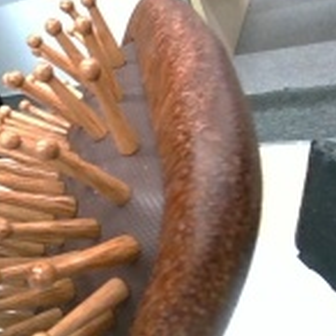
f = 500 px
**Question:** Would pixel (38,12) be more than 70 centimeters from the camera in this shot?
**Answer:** yes

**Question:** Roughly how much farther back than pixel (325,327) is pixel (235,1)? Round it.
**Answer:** approximately 138 centimeters

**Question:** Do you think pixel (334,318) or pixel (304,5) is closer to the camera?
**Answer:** pixel (334,318)

